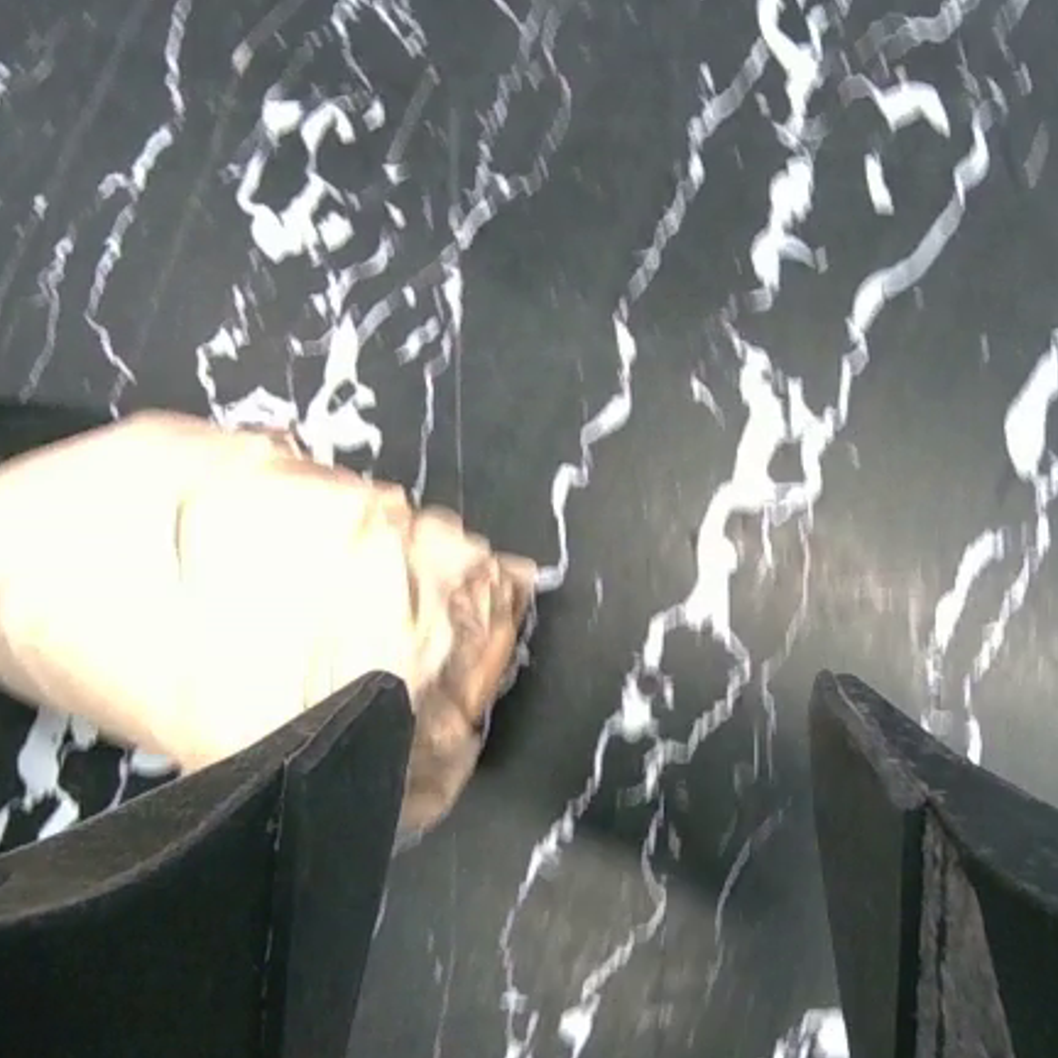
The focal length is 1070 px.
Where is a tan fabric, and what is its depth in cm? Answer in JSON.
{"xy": [170, 576], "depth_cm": 18.7}
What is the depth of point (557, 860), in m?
0.23
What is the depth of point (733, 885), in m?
0.23
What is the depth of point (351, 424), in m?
0.25
